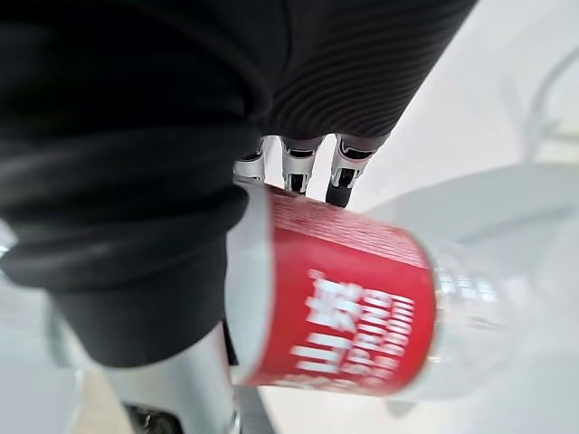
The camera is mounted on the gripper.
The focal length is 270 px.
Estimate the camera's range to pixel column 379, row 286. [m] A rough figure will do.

0.09 m.

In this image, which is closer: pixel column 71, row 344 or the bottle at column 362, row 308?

Pixel column 71, row 344.

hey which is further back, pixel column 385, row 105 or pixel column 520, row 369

Pixel column 520, row 369.

